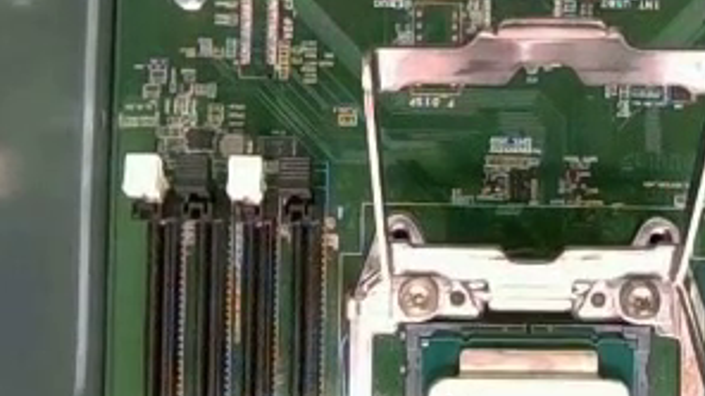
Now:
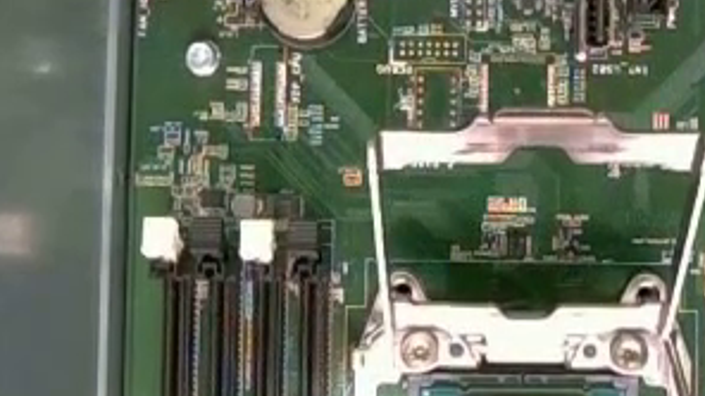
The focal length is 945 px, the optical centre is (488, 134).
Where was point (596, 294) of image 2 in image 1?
[606, 239]
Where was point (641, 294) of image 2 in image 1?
[653, 240]
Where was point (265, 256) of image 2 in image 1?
[255, 196]
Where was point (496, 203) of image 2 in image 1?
[499, 145]
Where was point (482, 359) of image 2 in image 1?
[484, 307]
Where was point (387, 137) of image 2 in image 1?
[383, 55]
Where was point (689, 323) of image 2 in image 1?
[703, 271]
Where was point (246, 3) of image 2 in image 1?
out of view
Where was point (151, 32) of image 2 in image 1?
out of view
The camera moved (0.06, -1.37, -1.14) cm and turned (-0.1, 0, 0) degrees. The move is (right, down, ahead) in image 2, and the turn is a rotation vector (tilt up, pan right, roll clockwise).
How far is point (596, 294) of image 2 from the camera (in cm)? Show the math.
Same point in image 1: (606, 239)
Lens distortion: small
With the camera's turn undone = (606, 239) rotated by (0.1, 0, 0) degrees = (606, 237)
Parallax in y = 237 - 294 = -57 px
Pixels from centre = 237 - 134 = 103 px
Depth = (focal length × move down - pixels from centre × move ahead) / parallax = (945 × (-1.37) - 103 × (-1.14)) / (-57) = (-1294.65 - (-117.42)) / (-57) = -1177.23 / (-57) = 20.7 cm
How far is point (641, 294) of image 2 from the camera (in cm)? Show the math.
Same point in image 1: (653, 240)
Lens distortion: small
With the camera's turn undone = (653, 240) rotated by (0.1, 0, 0) degrees = (653, 238)
Parallax in y = 238 - 294 = -56 px
Pixels from centre = 238 - 134 = 104 px
Depth = (focal length × move down - pixels from centre × move ahead) / parallax = (945 × (-1.37) - 104 × (-1.14)) / (-56) = (-1294.65 - (-118.56)) / (-56) = -1176.09 / (-56) = 21.0 cm
